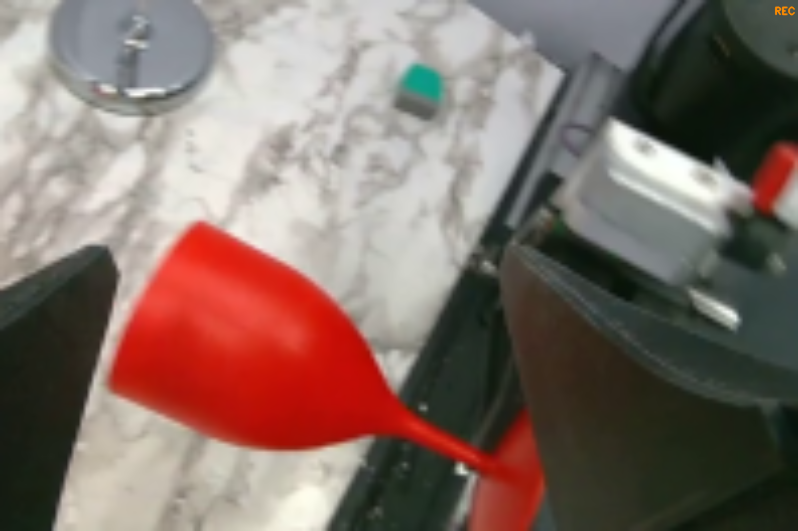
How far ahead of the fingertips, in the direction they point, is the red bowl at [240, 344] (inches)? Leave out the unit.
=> 1.2
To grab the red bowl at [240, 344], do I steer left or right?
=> left
